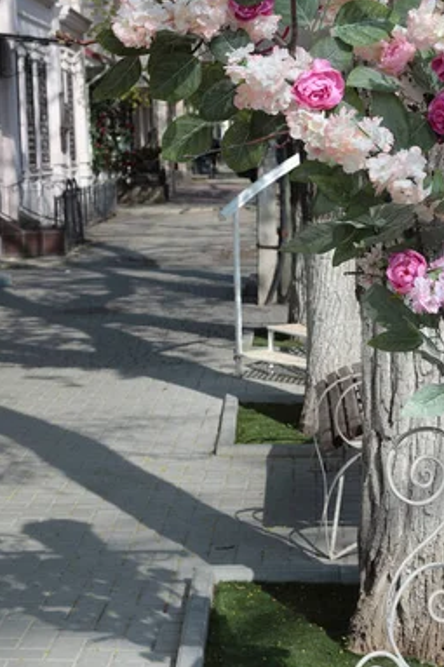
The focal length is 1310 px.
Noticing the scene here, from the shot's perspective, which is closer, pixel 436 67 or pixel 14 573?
pixel 436 67

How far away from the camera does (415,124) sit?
3178mm

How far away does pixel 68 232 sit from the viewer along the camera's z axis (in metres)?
22.9

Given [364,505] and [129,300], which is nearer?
[364,505]

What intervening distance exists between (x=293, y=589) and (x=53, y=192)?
2170 centimetres

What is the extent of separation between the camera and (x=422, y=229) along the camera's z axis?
3363mm

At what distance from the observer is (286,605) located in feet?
19.0

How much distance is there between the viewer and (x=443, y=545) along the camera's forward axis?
5.12 m

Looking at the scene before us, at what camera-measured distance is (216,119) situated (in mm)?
3257

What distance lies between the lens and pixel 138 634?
18.5 feet

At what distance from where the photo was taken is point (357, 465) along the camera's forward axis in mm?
8094

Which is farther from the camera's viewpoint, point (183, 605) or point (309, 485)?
point (309, 485)

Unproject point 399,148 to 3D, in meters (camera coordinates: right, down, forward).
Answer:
(0.43, -0.44, 3.15)

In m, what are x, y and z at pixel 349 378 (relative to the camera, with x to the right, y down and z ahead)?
(0.71, 0.25, 7.36)

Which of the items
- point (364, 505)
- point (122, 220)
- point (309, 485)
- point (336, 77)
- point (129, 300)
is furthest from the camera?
point (122, 220)

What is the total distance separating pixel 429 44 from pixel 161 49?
2.24 ft

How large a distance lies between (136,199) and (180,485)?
26.6 metres

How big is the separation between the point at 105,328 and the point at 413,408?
11.4 metres

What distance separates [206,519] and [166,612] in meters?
1.40

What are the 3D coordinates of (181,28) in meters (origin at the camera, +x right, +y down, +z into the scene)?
(-0.10, -0.74, 3.15)

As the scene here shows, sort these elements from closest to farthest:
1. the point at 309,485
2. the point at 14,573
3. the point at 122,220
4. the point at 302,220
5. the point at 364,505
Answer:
the point at 364,505, the point at 14,573, the point at 309,485, the point at 302,220, the point at 122,220

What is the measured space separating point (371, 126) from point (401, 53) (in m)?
0.24

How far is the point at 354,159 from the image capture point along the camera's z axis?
9.79 feet
